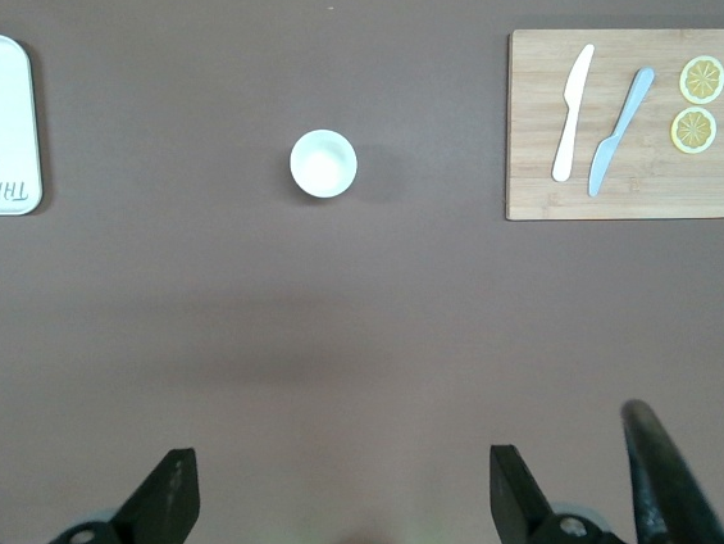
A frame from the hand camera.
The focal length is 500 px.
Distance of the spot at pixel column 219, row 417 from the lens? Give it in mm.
693 mm, roughly.
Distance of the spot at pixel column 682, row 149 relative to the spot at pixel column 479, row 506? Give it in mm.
The distance is about 559 mm.
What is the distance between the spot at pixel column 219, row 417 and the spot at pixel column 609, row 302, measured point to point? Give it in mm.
560 mm
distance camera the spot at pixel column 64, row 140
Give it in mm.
That's 645 mm.
